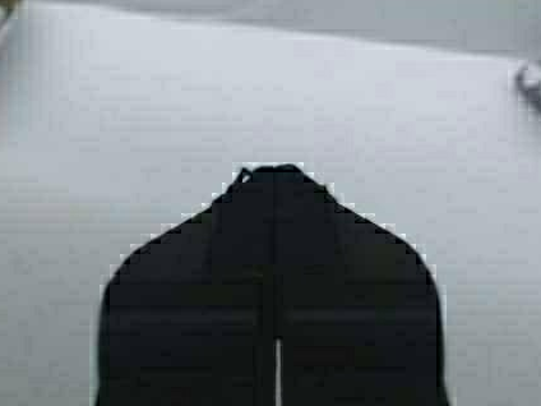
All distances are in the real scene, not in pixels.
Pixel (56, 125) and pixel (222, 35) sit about 23.8cm from each other.
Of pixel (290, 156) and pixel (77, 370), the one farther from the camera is pixel (290, 156).
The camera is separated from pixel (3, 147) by 92.8cm.
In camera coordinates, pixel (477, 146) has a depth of 85.6cm.
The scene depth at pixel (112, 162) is 89.7cm.
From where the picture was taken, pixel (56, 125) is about 94.6cm away.
